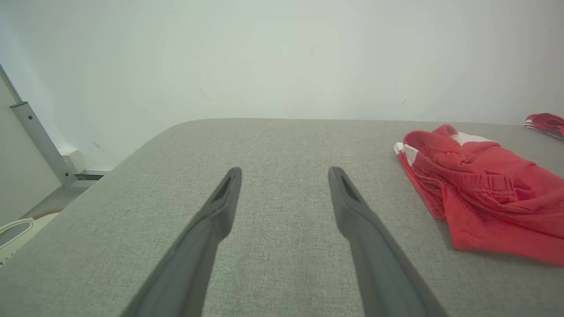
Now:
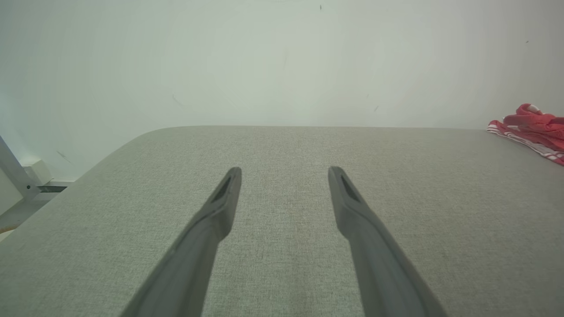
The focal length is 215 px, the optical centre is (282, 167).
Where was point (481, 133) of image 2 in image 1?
[518, 128]
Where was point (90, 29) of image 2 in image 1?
[124, 24]
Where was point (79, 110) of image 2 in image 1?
[113, 103]
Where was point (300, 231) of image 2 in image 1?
[333, 219]
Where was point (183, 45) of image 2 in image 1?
[212, 39]
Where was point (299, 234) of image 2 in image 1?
[332, 222]
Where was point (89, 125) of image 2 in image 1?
[122, 117]
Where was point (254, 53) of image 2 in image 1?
[280, 46]
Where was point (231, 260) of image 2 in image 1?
[267, 243]
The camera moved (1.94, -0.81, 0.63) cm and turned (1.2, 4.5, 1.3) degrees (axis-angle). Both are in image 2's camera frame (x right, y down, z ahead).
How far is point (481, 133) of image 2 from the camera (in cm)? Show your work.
Match in image 1: (518, 128)
Lens distortion: too large to triangulate
Depth by eye ≈ 47.1 cm
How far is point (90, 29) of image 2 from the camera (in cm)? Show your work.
Match in image 1: (124, 24)
Lens distortion: too large to triangulate
Depth by eye ≈ 54.9 cm
